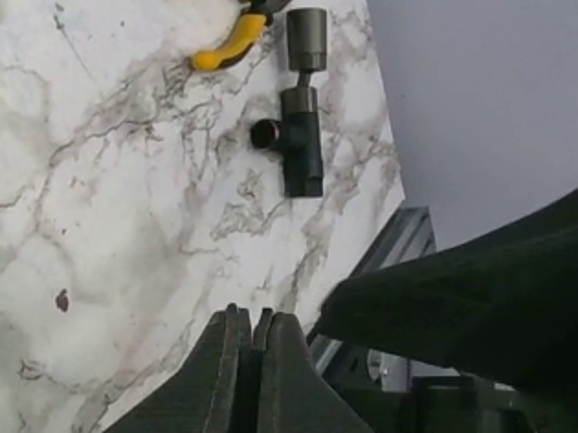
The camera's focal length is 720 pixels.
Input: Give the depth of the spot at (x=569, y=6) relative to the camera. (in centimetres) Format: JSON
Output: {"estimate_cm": 62.6}
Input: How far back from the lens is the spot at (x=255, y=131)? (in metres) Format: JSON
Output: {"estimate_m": 0.463}
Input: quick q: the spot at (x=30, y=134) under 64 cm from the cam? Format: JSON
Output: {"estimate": true}
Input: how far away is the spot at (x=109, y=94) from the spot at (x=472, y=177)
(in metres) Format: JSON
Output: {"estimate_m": 0.465}
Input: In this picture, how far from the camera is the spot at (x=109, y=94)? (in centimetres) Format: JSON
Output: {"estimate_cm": 34.7}
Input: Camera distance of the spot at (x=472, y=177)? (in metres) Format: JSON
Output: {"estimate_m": 0.725}
